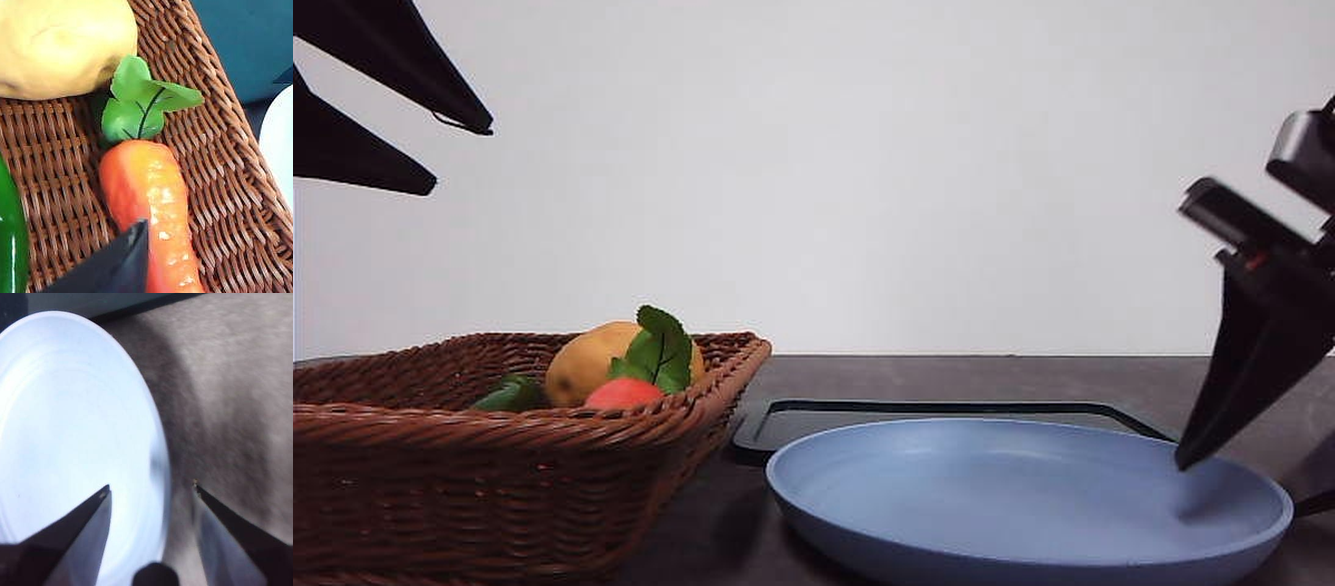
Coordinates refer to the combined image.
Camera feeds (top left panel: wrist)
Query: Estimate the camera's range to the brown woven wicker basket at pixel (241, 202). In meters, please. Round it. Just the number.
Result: 0.27
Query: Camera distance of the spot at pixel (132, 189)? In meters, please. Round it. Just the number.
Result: 0.25
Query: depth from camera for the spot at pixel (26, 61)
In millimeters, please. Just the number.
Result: 252
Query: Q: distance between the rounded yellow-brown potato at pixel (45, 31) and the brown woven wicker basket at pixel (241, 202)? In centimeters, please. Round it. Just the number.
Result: 13
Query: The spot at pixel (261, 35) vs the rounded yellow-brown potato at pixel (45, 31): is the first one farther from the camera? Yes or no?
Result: yes
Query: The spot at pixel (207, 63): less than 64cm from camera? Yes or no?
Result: yes
